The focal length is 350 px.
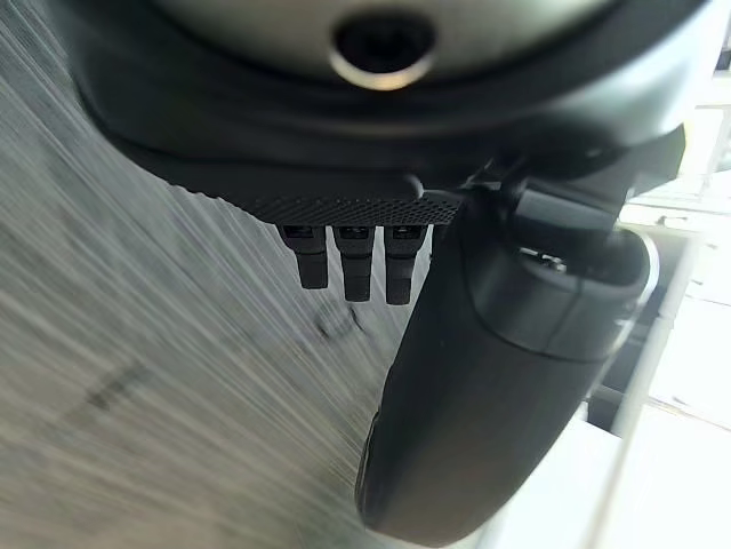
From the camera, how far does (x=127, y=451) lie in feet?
2.24

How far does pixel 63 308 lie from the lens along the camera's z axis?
533 millimetres

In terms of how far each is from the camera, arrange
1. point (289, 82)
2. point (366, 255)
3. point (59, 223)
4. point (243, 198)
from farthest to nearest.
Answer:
point (59, 223) > point (366, 255) > point (243, 198) > point (289, 82)

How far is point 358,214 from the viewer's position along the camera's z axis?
8.6cm

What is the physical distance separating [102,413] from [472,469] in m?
0.79

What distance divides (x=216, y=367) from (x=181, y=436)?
167 millimetres

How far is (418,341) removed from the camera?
0.06 m

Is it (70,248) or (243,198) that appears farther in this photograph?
(70,248)

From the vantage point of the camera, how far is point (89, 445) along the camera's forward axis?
2.055 feet

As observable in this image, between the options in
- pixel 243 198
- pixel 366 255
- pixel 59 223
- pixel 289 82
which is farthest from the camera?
pixel 59 223

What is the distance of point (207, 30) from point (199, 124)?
0.01 metres

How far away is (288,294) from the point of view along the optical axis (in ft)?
2.80

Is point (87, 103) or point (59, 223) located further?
point (59, 223)

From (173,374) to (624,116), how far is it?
0.82 meters

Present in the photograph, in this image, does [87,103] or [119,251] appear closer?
[87,103]

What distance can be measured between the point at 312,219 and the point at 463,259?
0.05m

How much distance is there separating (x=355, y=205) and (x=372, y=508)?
7.0cm

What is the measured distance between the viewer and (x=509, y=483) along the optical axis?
0.07m

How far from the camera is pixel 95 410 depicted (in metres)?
0.61

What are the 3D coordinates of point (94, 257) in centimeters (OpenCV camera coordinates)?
(-45.2, -4.9, 54.3)

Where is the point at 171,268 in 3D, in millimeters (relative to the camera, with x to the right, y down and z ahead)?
(-384, -38, 633)

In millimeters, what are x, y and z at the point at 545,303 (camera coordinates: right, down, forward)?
(22, 2, 47)

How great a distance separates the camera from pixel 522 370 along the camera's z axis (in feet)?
0.17
